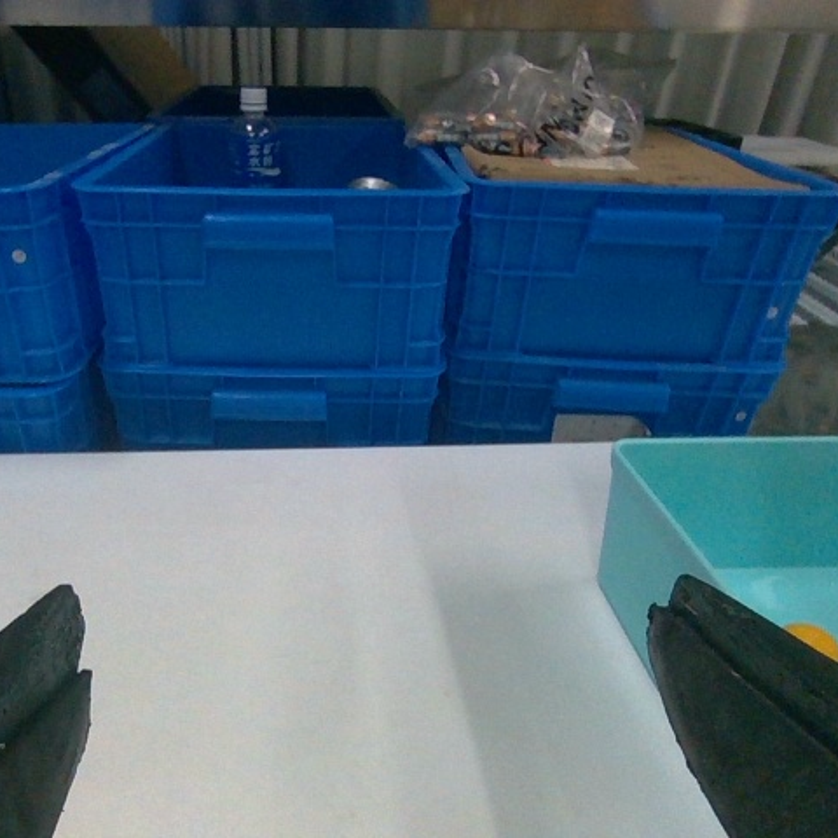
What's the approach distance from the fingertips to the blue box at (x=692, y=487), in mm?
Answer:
287 millimetres along the approach axis.
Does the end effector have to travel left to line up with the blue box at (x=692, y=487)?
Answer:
no
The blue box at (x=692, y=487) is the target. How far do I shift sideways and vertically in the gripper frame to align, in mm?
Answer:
You'd move 228 millimetres right and 182 millimetres down.
